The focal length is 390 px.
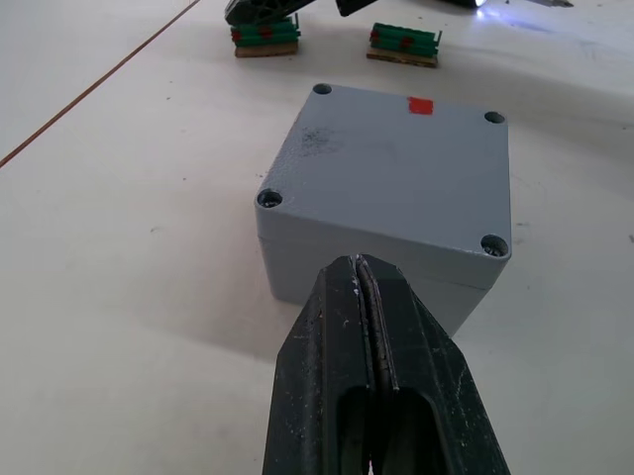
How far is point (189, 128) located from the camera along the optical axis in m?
0.227

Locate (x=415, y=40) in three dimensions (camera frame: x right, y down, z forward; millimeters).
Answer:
(69, -137, 269)

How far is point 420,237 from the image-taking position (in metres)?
0.109

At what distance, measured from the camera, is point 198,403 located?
0.135m

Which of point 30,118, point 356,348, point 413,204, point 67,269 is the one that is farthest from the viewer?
point 30,118

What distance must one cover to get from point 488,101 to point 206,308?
21.5 cm

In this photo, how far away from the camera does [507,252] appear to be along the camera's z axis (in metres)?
0.105

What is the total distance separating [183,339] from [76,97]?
190mm

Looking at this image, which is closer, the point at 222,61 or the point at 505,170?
the point at 505,170

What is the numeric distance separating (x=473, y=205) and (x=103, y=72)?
261 mm

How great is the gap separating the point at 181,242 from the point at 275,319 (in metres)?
0.058

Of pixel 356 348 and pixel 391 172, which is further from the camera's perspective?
pixel 391 172

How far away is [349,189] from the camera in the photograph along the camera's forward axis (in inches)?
4.74

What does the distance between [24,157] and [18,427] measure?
5.81 inches

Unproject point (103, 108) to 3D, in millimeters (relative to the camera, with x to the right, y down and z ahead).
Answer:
(-131, -80, 238)

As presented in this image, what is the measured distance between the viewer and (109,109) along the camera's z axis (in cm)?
23.8

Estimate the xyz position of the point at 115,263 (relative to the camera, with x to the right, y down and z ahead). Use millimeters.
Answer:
(-87, 11, 170)

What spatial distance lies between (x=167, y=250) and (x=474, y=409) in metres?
0.148

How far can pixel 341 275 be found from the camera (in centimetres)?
8.2

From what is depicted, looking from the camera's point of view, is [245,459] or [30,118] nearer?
[245,459]

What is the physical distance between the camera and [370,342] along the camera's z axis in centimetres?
6.7

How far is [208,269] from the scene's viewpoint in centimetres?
16.8

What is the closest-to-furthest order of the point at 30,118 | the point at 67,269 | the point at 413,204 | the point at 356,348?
the point at 356,348, the point at 413,204, the point at 67,269, the point at 30,118
